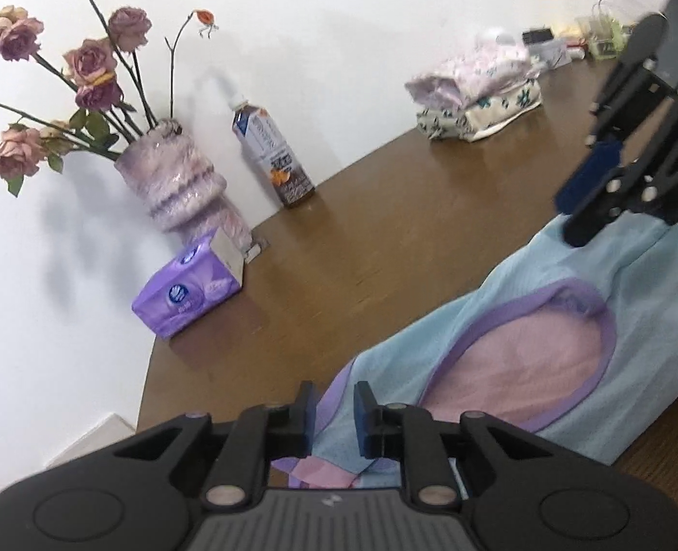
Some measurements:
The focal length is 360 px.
Can you tell how far point <165, 88> is from the camera?
Answer:
I'd say 20.3 in.
I'd like to know the distance between the flowers near <90, 64> and the wall near <333, 27>.
Answer:
Roughly 17.0 in in a straight line.
Need the closer of the wall near <333, 27> and the flowers near <90, 64> to the camera.
Answer:
It looks like the flowers is nearer.
the depth at point <528, 126>?
Answer:
It's about 16.1 in away.
